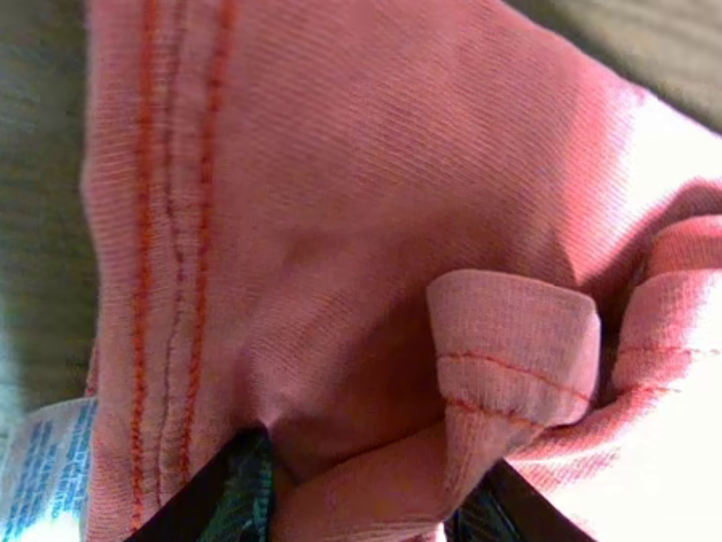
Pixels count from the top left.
What depth would a depth sensor at the camera report for the spot at [53, 41]?
Roughly 71 mm from the viewpoint.
Point to the white care label. Not visible? Then just say "N/A".
[36, 476]
Which of the spot at [645, 176] and the spot at [5, 198] is at the greater distance from the camera?
The spot at [645, 176], it's more distant.
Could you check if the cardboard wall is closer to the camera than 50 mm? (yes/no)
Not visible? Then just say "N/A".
N/A
